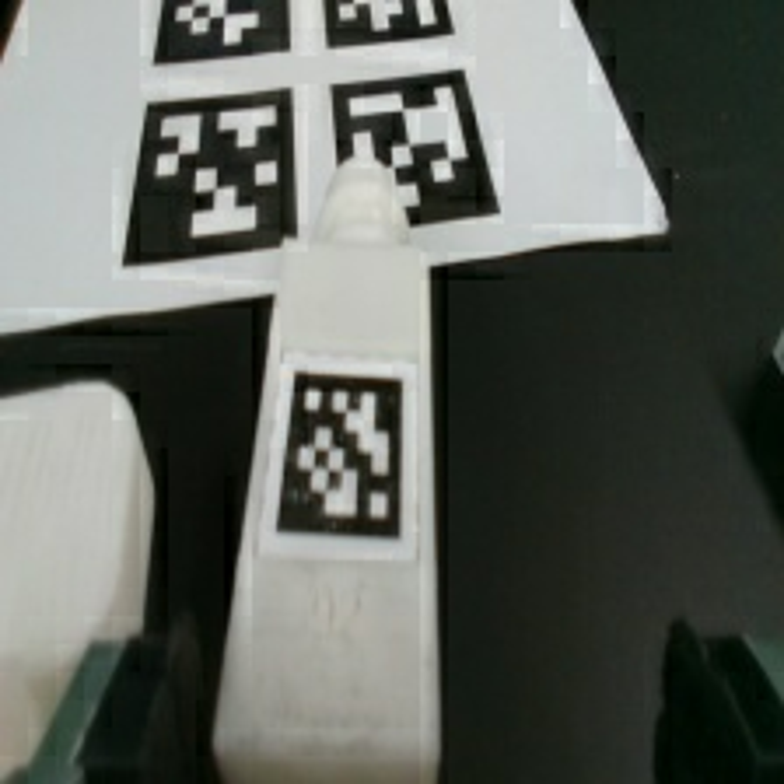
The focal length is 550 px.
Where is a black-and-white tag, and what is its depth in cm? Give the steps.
Position in the image: (215, 176)
Edge pixels: (137, 185), (290, 169)
Size in the image = √((290 − 137)² + (185 − 169)²) = 154 px
Physical size ≈ 4.6 cm
Distance = focal length × physical size ÷ size in the image = 550 × 4.6 ÷ 154 = 16.4 cm
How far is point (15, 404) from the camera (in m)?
0.11
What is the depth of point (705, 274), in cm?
15.9
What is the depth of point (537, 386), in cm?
14.1
